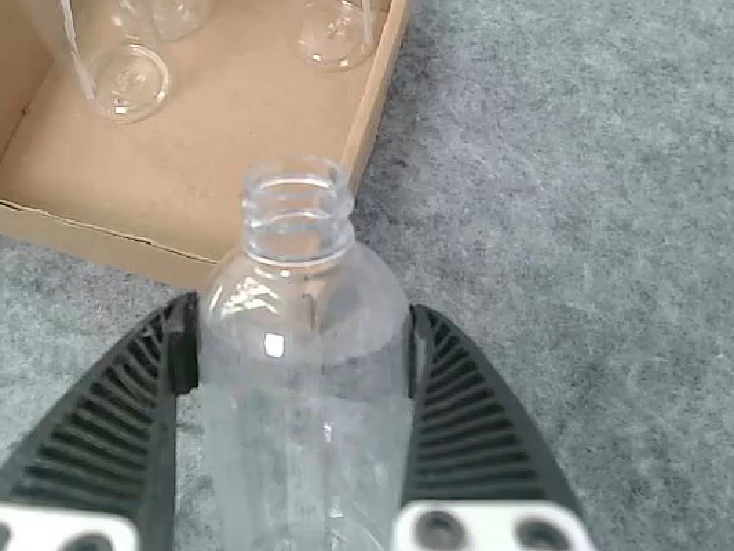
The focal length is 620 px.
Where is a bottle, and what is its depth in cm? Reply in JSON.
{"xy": [303, 343], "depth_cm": 12.3}
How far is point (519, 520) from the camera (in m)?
0.075
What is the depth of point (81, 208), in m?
0.265
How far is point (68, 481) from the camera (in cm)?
8.3
